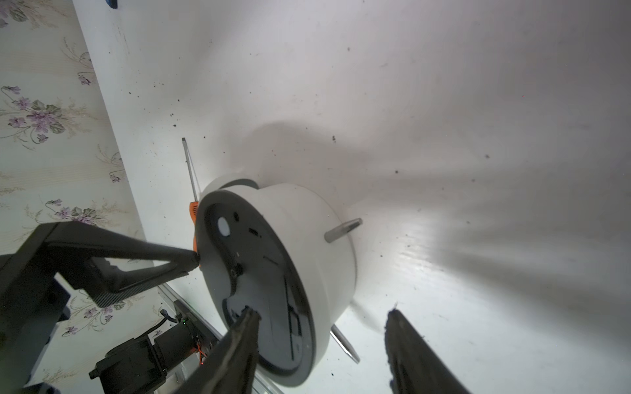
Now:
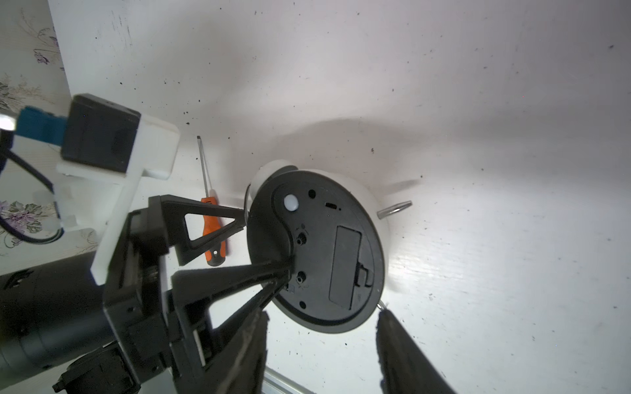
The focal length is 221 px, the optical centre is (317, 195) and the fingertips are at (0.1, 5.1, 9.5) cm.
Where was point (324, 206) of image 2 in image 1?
[248, 231]
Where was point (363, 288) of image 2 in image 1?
[298, 338]
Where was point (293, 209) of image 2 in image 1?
[226, 234]
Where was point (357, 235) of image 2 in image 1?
[281, 270]
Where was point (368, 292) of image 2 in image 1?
[302, 344]
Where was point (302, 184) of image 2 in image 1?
[227, 206]
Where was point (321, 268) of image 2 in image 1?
[261, 305]
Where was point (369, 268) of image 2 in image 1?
[298, 314]
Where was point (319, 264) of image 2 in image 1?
[258, 299]
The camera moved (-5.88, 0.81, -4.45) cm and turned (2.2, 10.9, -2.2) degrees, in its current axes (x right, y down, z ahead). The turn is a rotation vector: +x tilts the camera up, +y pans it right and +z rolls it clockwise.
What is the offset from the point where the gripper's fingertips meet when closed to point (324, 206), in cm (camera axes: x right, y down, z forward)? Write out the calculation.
In image 1: (248, 231)
Lens distortion: small
Corrected for the turn = (248, 231) rotated by (-2.2, -10.9, 2.2) degrees = (196, 239)
Disparity in x = 196 - 324 = -128 px
Pixels from centre = 196 - 317 = -121 px
Depth = (focal length * move right - pixels from centre * move ahead) / disparity = (221 * (-5.88) - (-121) * (-4.45)) / (-128) = (-1299.48 - 538.45) / (-128) = -1837.93 / (-128) = 14.4 cm
Right of the camera = (x - centre x) * depth / focal length = (324 - 317) * 14.4 / 221 = 0.5 cm
Down from the camera = (y - centre y) * depth / focal length = (206 - 195) * 14.4 / 221 = 0.7 cm
From the fingertips = (right, down, depth) - fingertips = (0.5, 0.7, 14.4) - (0.1, 5.1, 9.5) = (0.4, -4.4, 4.9) cm
Between the fingers? no
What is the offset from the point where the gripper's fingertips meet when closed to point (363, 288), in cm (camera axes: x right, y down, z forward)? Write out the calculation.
In image 1: (298, 338)
Lens distortion: small
Corrected for the turn = (298, 338) rotated by (-2.2, -10.9, 2.2) degrees = (247, 355)
Disparity in x = 247 - 363 = -116 px
Pixels from centre = 247 - 317 = -70 px
Depth = (focal length * move right - pixels from centre * move ahead) / disparity = (221 * (-5.88) - (-70) * (-4.45)) / (-116) = (-1299.48 - 311.5) / (-116) = -1610.98 / (-116) = 13.9 cm
Right of the camera ≈ 2.9 cm
Down from the camera ≈ 5.5 cm
From the fingertips = (right, down, depth) - fingertips = (2.9, 5.5, 13.9) - (0.1, 5.1, 9.5) = (2.8, 0.4, 4.4) cm
Between the fingers? no
